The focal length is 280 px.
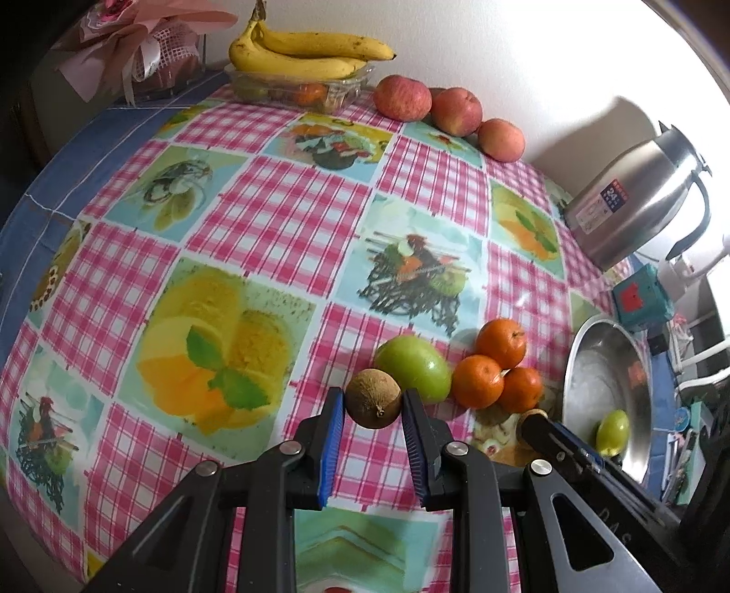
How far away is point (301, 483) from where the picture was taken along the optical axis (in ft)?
0.210

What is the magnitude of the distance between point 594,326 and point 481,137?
0.992 ft

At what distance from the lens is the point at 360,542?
5.42 inches

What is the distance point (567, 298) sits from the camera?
0.878 ft

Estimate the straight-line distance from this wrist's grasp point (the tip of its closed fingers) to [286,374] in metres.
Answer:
0.065

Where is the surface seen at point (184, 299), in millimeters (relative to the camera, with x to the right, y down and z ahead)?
(-131, -16, 167)

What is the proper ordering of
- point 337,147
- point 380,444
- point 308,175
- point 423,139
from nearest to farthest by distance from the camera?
1. point 380,444
2. point 308,175
3. point 337,147
4. point 423,139

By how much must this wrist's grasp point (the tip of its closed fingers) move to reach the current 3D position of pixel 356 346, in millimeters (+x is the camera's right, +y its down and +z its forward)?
(-9, -18, 57)

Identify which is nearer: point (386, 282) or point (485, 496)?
point (485, 496)

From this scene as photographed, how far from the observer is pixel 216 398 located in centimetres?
15.1

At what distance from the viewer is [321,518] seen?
139 mm

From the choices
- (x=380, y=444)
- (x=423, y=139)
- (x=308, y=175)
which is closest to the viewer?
(x=380, y=444)

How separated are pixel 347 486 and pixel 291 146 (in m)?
0.305

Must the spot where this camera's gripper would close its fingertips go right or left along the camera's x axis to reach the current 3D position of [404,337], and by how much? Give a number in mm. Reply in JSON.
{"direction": "right", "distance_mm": 20}

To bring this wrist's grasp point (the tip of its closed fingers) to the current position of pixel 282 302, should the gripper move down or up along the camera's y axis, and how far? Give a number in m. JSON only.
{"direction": "up", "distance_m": 0.048}

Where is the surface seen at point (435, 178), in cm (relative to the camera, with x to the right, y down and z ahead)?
(7.1, -15.7, 27.3)

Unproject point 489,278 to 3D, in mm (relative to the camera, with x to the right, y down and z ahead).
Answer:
(111, -40, 241)

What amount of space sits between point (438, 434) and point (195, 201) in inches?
9.90

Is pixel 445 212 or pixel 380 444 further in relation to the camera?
pixel 445 212

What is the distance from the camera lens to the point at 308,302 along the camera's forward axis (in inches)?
7.49

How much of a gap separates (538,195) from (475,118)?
0.484ft

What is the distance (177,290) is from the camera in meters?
0.167

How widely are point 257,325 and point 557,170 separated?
528 millimetres

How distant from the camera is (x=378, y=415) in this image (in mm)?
114

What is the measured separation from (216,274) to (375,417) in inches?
5.90

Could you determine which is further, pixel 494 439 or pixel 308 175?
pixel 308 175

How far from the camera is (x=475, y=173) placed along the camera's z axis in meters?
0.302
